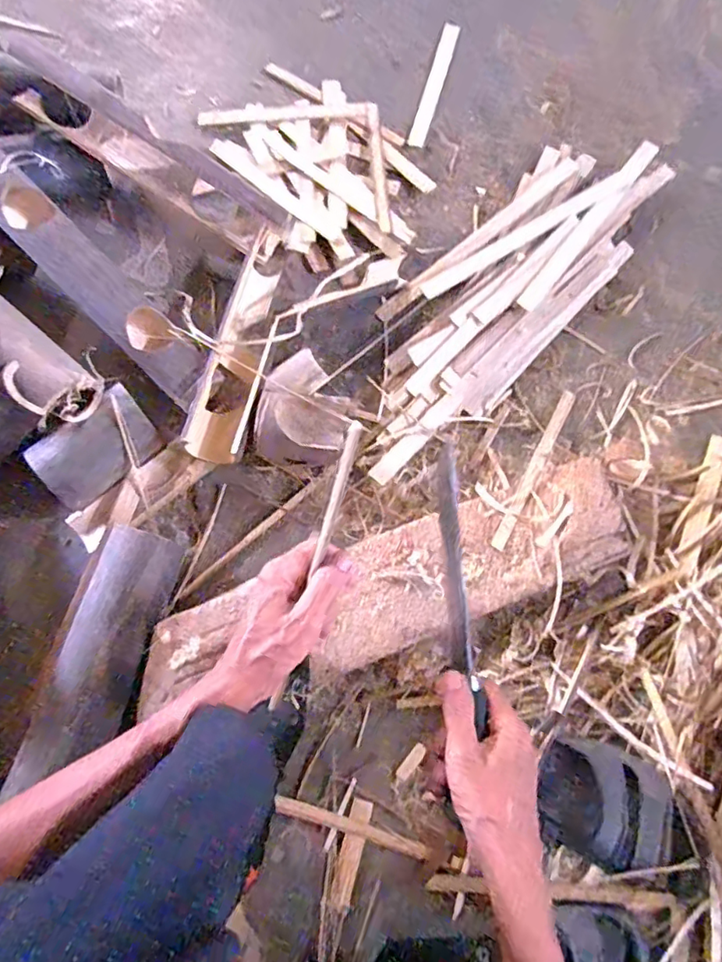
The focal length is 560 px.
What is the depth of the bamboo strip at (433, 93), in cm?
82.9
